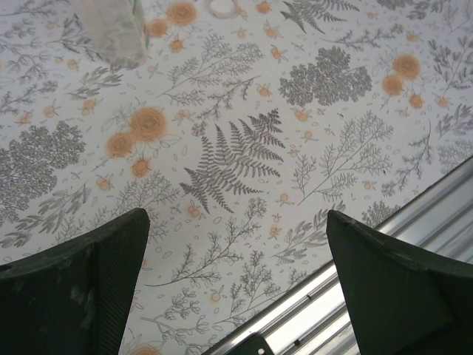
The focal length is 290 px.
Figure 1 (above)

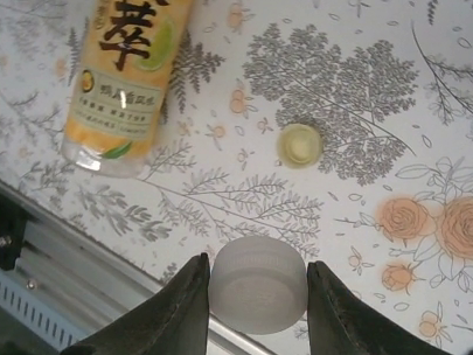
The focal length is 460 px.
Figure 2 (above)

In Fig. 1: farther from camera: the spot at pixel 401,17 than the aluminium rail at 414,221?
Yes.
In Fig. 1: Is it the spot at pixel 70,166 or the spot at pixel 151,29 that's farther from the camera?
The spot at pixel 151,29.
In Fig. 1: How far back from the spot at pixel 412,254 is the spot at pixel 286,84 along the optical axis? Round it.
Roughly 30 centimetres.
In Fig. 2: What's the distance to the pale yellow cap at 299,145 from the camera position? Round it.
Roughly 32 centimetres.
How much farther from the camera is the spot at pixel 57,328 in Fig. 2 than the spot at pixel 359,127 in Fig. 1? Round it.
8 centimetres.
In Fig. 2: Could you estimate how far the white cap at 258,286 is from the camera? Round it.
Roughly 13 centimetres.
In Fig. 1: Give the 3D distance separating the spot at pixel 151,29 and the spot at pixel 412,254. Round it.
Roughly 41 centimetres.
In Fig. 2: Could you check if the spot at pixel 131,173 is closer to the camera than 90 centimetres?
Yes.
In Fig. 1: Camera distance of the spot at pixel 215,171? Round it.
Roughly 35 centimetres.
